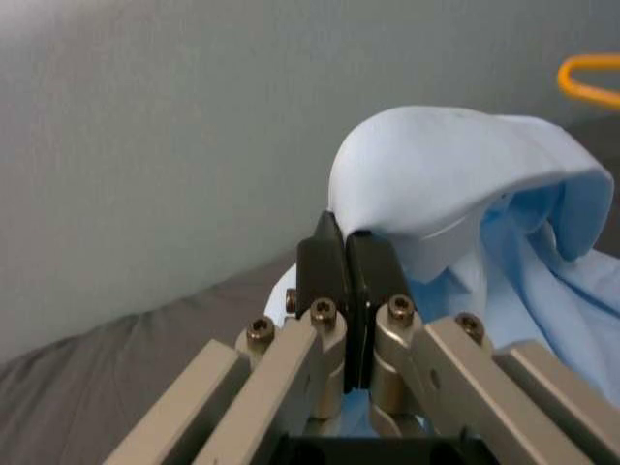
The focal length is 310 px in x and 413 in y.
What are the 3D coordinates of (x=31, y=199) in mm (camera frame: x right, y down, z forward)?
(-398, -39, 449)

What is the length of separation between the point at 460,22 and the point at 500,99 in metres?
0.126

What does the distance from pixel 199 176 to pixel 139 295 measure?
8.24 inches

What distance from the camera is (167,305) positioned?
547 millimetres

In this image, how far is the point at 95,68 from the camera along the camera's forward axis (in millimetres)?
396

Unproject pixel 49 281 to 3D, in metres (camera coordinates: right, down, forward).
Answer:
(-0.418, 0.056, 0.506)

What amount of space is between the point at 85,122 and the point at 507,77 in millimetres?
621

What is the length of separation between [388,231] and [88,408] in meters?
0.500

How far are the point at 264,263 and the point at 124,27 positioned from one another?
1.063 feet

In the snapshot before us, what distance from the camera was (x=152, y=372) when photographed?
453 millimetres

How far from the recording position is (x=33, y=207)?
45.5cm

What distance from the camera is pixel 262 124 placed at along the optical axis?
0.459 m

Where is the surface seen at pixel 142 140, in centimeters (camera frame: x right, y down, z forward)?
(-23.3, -10.0, 44.3)

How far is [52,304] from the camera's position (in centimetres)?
52.5

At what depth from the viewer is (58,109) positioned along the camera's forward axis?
0.408 metres

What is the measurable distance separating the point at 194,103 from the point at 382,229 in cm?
37.6

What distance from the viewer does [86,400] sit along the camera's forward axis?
453 mm

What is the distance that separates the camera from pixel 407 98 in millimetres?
476
